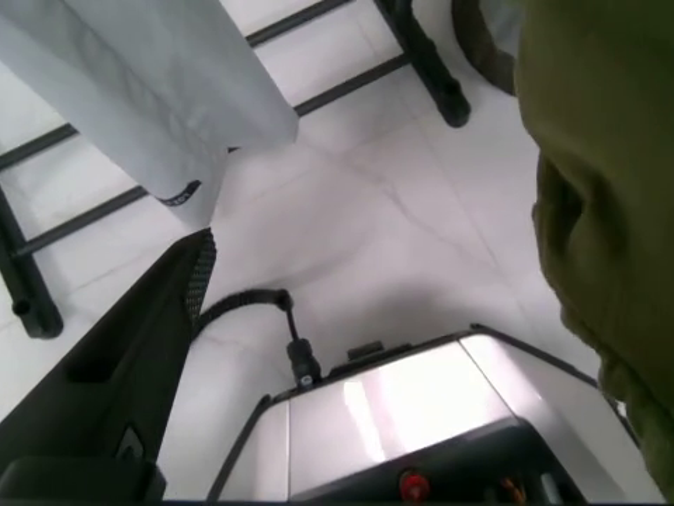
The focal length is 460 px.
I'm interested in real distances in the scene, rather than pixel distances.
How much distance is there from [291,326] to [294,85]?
398mm

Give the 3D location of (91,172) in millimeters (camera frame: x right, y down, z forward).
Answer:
(-391, -129, 741)

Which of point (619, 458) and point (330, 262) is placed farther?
point (330, 262)

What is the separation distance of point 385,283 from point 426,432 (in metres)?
0.292

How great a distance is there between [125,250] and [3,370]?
25.5 cm

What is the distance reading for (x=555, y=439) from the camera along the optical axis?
0.449 m

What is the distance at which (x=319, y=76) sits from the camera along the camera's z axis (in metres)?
0.767

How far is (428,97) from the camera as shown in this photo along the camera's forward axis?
765 mm

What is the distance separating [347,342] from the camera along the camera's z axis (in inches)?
27.95

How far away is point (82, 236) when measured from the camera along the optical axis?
0.733 metres

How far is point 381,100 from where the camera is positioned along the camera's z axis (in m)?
0.763

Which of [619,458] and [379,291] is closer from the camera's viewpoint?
[619,458]

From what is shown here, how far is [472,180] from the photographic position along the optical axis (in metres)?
0.742

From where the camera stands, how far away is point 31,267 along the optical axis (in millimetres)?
712

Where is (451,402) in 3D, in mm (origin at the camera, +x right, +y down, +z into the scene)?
(118, 155, 468)

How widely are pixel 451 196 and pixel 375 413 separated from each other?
39.9 centimetres

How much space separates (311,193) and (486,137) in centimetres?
30.6

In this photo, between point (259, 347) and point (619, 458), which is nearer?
point (619, 458)

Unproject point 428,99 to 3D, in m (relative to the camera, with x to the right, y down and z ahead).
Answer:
(0.155, -0.258, 0.764)

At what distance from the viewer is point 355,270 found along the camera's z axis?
72.5 cm

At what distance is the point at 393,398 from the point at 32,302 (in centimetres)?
55.7
